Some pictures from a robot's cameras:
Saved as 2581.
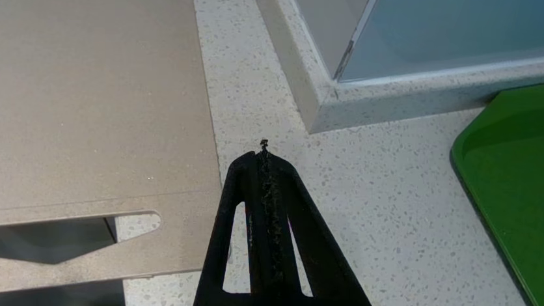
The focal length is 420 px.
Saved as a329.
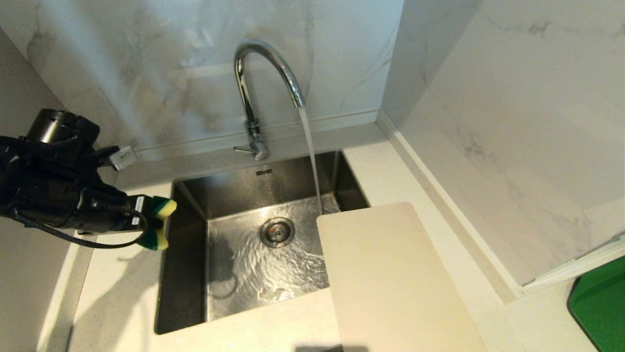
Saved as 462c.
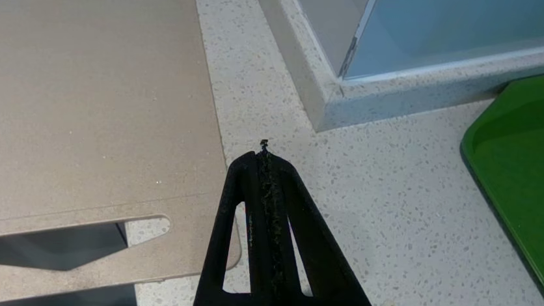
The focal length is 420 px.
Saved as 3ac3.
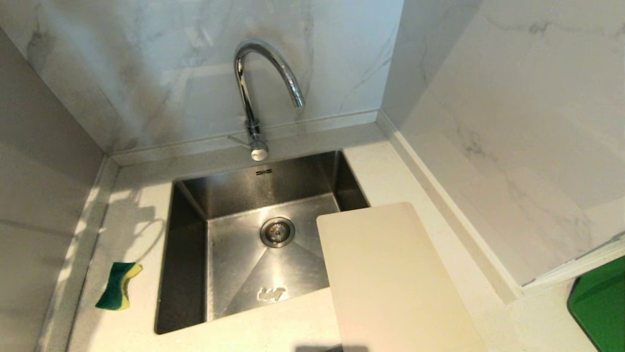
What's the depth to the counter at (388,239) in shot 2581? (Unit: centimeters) 32.0
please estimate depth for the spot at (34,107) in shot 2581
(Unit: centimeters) 32.8
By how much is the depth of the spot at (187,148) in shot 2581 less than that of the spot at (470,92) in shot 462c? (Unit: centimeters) 5.4
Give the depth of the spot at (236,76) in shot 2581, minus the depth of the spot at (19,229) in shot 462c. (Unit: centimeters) 10.1
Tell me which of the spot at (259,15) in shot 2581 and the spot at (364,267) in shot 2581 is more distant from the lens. spot at (259,15) in shot 2581
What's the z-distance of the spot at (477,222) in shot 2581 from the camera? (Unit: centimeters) 34.5
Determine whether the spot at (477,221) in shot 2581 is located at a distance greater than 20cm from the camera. yes
